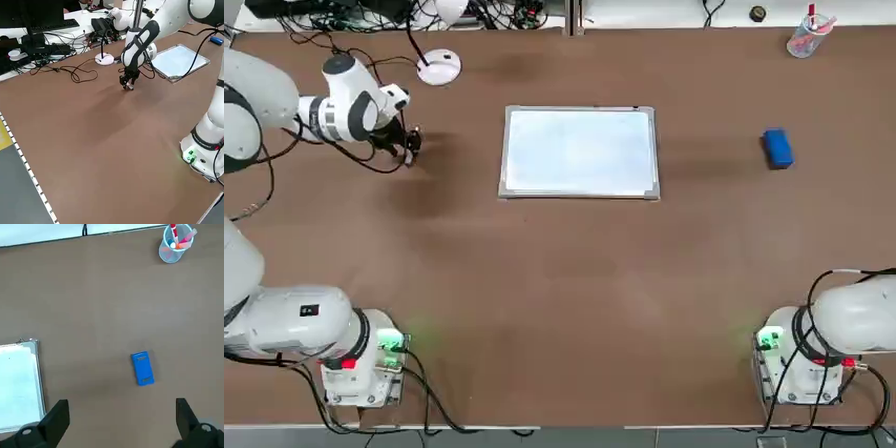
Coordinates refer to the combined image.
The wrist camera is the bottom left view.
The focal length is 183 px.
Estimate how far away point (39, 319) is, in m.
0.620
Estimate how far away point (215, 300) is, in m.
0.630
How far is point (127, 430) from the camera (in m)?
0.628
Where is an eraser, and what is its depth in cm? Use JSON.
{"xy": [142, 368], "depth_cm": 59.8}
